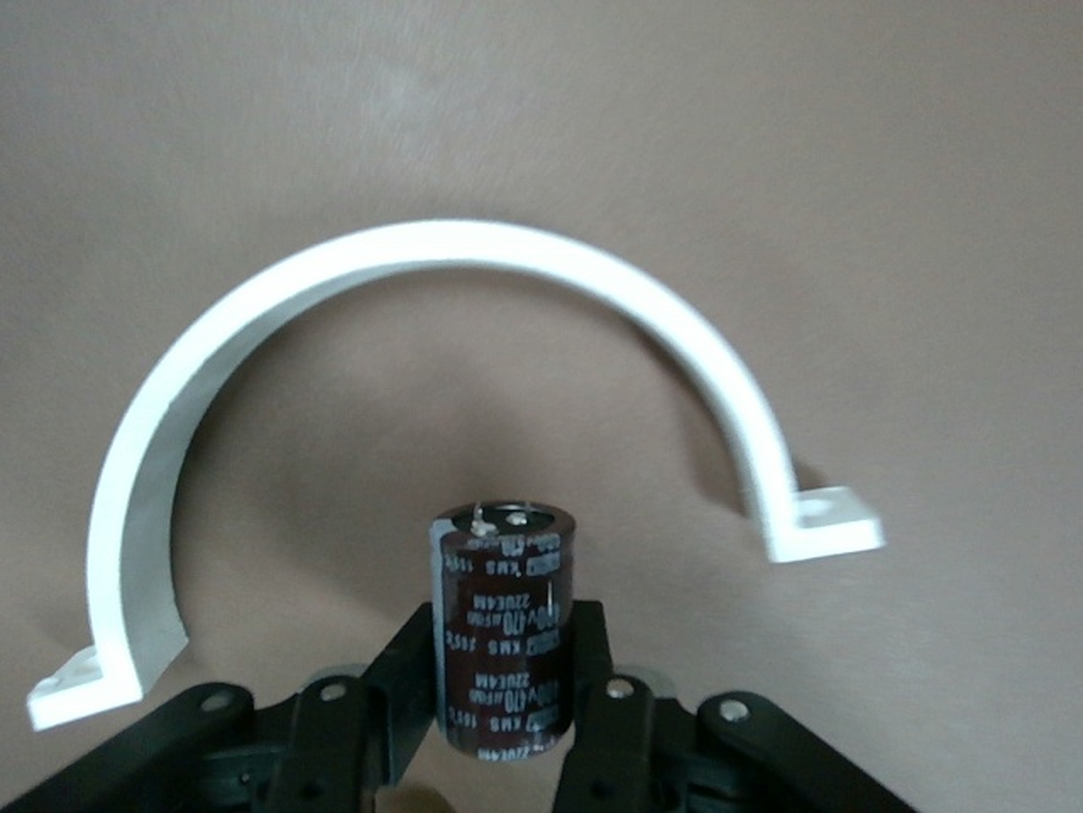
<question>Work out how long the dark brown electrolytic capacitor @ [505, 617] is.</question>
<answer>0.051 meters or so.</answer>
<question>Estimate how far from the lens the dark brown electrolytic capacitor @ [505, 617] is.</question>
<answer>Roughly 0.126 meters.</answer>
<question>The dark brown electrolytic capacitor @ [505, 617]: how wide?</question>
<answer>About 0.027 meters.</answer>
